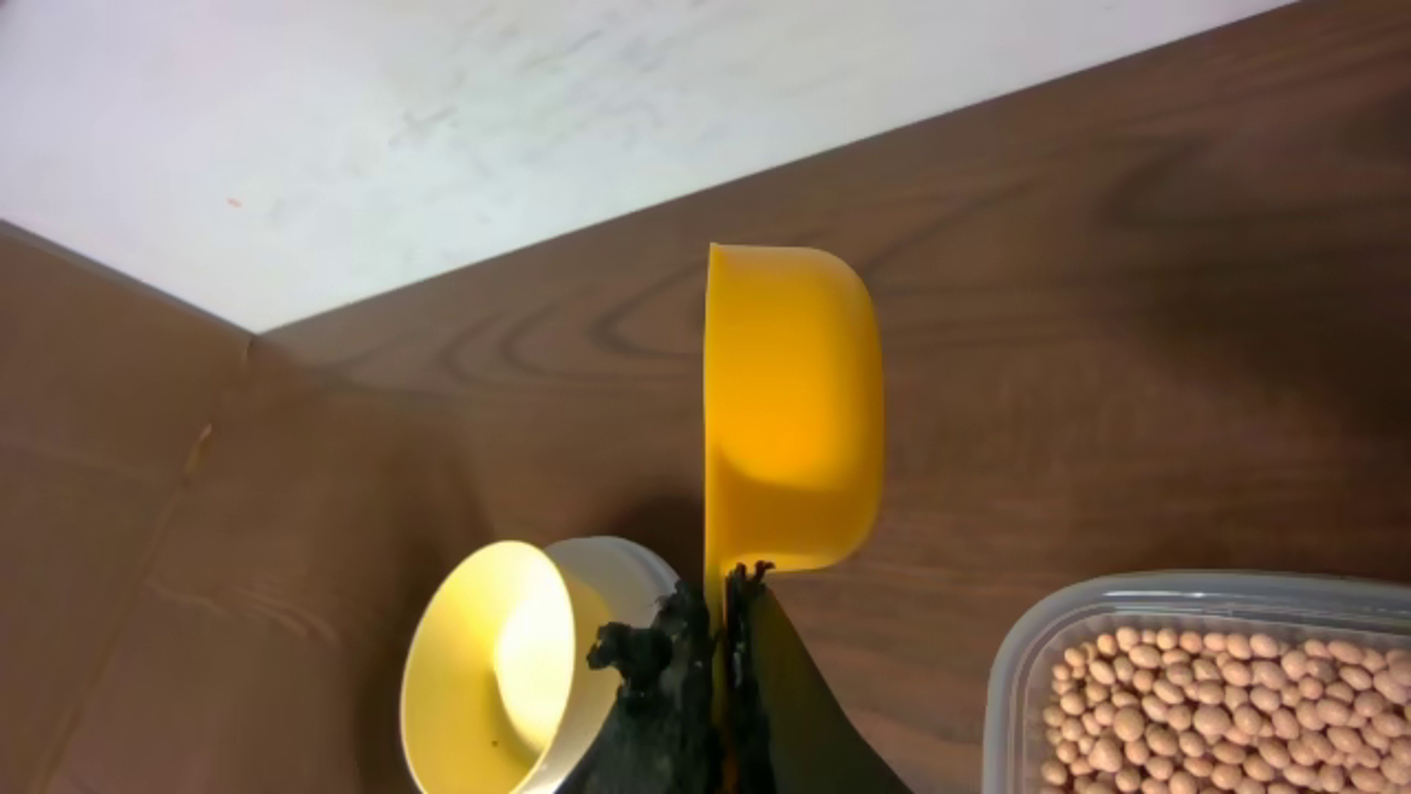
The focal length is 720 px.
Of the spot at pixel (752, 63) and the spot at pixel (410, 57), the spot at pixel (752, 63) is lower.
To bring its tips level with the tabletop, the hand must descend 232 millimeters.
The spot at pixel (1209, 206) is 0 millimeters above the tabletop.
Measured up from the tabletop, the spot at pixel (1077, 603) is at 72 millimeters.
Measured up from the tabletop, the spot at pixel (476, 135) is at 117 millimeters.
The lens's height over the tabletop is 314 millimeters.
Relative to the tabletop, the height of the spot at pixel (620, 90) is 100 millimeters.
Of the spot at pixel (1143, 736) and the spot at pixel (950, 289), the spot at pixel (1143, 736) is higher.
